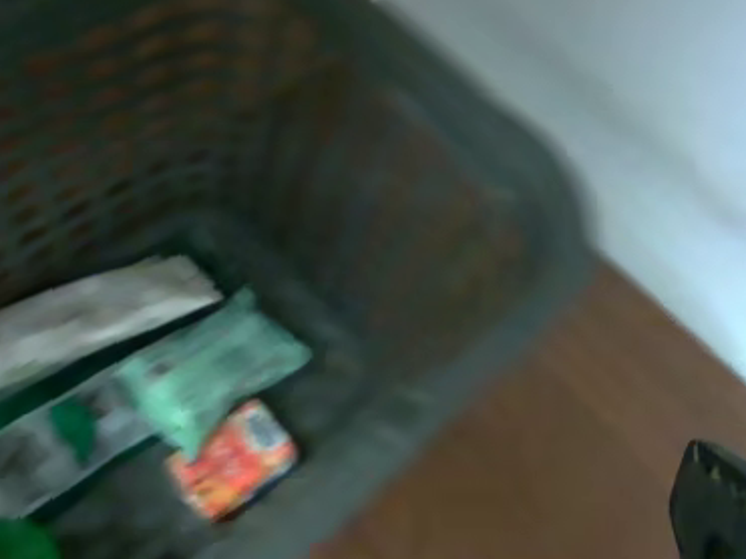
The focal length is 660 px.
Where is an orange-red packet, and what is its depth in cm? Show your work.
Position in the image: (244, 461)
Edge pixels: (186, 494), (279, 428)
Size in the image = √((279 − 186)² + (494 − 428)²) = 114 px
Actual size ≈ 7.7 cm
Distance from the camera = focal length × actual size / size in the image = 660 × 7.7 / 114 = 44.6 cm
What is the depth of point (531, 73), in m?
0.631
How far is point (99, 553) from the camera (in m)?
0.431
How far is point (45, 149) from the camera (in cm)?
41.2
